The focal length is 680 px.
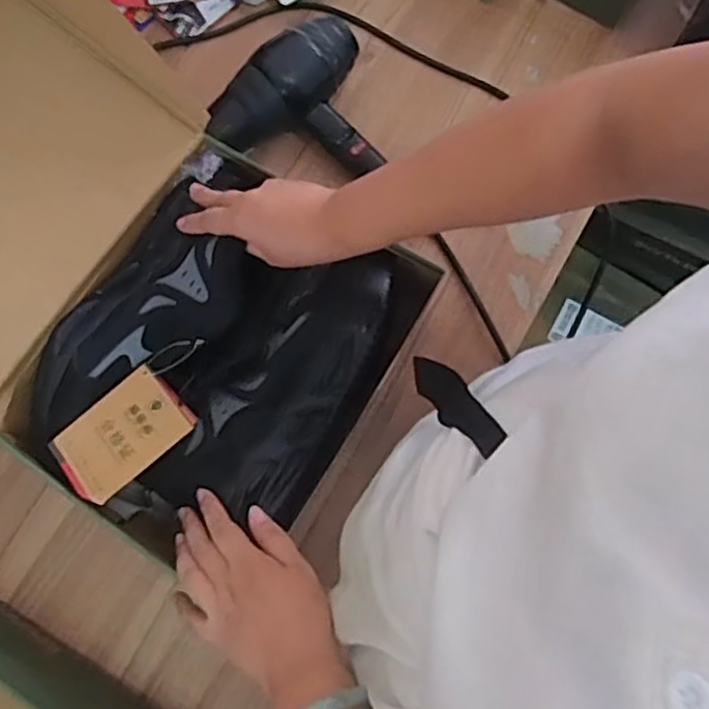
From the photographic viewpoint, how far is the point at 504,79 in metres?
0.745

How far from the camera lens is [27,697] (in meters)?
0.484

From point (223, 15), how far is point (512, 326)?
48.4 centimetres

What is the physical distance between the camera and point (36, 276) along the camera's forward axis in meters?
0.574

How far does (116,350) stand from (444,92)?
46.2 cm

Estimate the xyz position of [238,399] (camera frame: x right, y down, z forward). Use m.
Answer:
(-0.099, 0.036, 0.571)

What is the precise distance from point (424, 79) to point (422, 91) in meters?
0.016

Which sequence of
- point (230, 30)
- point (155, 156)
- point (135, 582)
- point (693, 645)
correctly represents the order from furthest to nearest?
point (230, 30) > point (135, 582) > point (155, 156) > point (693, 645)

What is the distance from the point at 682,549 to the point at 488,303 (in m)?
0.510

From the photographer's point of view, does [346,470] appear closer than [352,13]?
Yes

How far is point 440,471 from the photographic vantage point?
1.338ft

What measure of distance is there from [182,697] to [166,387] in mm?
281

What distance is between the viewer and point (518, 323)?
0.708 metres

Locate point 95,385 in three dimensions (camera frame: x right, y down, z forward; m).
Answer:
(-0.212, 0.025, 0.542)

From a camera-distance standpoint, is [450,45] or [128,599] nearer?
[128,599]

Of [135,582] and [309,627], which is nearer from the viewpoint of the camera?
[309,627]

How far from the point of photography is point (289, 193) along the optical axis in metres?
0.514

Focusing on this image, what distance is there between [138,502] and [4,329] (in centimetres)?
18.9

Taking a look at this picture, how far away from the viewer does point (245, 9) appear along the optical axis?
2.450ft

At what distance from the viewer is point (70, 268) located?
1.902ft

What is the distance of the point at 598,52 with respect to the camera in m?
0.776

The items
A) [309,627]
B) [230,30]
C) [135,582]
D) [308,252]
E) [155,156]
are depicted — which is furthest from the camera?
[230,30]

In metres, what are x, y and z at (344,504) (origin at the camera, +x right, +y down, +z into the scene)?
(-0.012, 0.135, 0.647)
